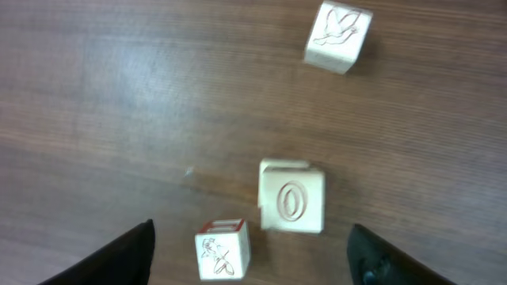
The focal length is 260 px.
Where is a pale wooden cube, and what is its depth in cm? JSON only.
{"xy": [342, 20], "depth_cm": 15.3}
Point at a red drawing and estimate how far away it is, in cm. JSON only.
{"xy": [293, 198], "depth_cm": 13.2}
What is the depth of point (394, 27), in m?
0.176
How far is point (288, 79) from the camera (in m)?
0.188
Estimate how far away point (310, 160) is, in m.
0.187
